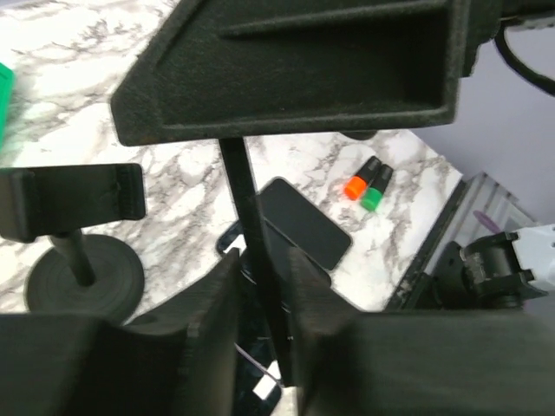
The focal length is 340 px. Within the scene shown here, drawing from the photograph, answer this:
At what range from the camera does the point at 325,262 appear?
460 mm

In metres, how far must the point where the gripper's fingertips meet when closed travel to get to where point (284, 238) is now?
0.308

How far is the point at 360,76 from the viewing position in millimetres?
81

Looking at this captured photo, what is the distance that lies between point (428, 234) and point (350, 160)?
178 mm

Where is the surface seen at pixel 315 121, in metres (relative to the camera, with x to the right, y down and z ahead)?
(0.008, -0.021, 0.080)

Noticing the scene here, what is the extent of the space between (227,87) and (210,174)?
1.335ft

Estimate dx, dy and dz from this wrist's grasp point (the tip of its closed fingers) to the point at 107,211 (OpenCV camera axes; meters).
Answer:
(-0.098, -0.019, 0.055)

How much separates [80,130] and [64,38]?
7.09 inches

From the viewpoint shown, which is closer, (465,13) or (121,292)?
(465,13)

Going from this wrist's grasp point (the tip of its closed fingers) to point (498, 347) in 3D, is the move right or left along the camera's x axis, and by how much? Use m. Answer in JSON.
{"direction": "right", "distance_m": 0.027}

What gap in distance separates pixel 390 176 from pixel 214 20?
0.541m

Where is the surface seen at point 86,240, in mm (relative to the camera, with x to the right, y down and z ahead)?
(-214, 31, 371)

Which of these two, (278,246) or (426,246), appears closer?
(278,246)

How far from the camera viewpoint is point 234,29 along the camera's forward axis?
0.077 meters

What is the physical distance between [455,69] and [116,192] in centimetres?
19.7

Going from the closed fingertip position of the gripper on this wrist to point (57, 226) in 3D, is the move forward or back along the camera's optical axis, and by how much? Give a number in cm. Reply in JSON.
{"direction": "forward", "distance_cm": 2.9}

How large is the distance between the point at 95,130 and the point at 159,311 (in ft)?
1.490

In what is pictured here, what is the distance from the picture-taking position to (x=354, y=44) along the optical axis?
0.079 metres

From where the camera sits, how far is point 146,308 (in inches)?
14.62

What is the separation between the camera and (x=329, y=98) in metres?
0.083

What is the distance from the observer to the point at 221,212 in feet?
1.498

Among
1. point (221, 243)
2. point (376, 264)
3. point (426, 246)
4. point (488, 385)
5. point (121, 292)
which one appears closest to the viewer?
point (488, 385)

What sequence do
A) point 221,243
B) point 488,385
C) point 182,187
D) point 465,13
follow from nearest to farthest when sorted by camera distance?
point 488,385 → point 465,13 → point 221,243 → point 182,187

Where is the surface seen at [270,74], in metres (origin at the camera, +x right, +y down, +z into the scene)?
(-0.002, -0.033, 0.081)

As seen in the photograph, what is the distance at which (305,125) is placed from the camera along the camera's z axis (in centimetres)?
8.1

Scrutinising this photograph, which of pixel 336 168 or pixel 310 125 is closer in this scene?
pixel 310 125

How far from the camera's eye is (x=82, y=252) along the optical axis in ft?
0.908
